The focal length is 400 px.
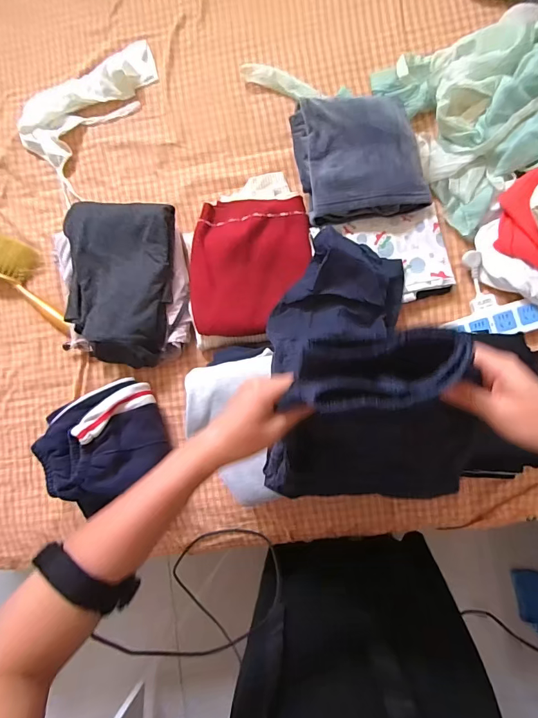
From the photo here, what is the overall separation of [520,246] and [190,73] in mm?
746

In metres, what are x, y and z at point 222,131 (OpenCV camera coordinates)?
(-0.092, -0.463, 0.852)

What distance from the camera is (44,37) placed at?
0.945 meters

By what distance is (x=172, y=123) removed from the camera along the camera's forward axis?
2.858 feet

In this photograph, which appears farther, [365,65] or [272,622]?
[365,65]

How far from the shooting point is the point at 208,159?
853 mm

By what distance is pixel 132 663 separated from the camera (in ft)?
5.697

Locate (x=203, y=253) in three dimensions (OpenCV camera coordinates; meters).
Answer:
(-0.119, -0.194, 0.769)

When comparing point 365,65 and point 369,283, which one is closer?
point 369,283

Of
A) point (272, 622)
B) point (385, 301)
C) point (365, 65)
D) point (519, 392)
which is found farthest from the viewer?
point (365, 65)

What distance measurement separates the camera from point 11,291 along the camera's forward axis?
2.954ft

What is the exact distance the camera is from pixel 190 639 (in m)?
1.359

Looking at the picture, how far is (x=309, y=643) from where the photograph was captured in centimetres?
54.5

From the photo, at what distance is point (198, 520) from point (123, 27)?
105.4 cm

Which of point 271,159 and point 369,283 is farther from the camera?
point 271,159

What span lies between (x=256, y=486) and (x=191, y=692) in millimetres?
1144

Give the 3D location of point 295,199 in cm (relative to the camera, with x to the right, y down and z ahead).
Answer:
(5.4, -30.2, 78.3)

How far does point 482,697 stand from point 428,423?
0.454 meters

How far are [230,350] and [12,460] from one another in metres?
0.518

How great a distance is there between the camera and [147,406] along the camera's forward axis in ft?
2.530

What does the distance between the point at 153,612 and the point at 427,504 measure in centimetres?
107.6

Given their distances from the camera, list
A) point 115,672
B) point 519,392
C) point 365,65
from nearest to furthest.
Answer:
point 519,392
point 365,65
point 115,672

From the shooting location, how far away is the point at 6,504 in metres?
0.837
